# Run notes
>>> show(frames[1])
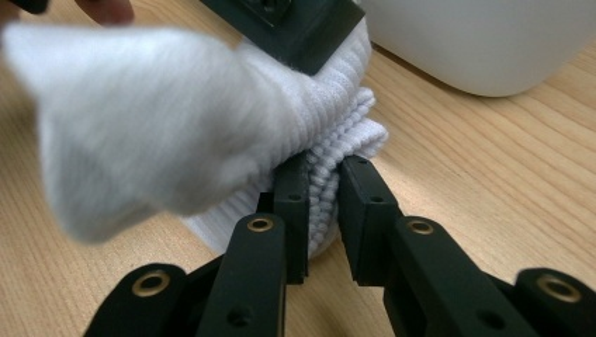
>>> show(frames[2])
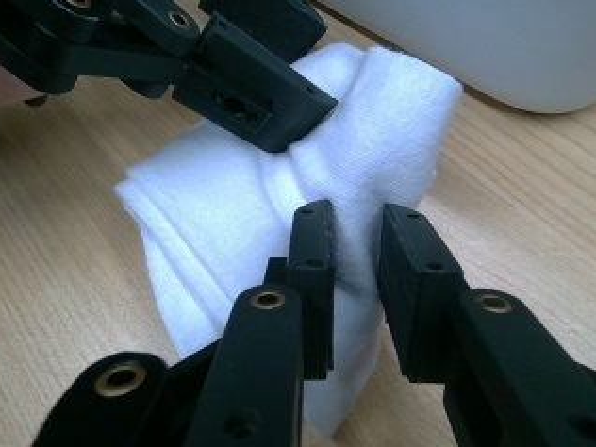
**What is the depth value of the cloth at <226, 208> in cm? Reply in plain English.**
Depth: 12.8 cm.

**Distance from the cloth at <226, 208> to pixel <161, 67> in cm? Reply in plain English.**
I'd say 4.4 cm.

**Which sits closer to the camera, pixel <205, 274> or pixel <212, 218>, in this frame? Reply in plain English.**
Pretty sure it's pixel <205, 274>.

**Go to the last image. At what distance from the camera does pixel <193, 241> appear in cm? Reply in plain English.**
The depth is 12.3 cm.

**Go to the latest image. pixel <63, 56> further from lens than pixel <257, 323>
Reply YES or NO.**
YES.

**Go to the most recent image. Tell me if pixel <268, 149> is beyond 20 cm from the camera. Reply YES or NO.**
NO.

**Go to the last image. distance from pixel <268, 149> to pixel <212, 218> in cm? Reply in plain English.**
Around 2.8 cm.

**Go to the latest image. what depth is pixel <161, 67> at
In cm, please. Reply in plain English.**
10.7 cm, roughly.

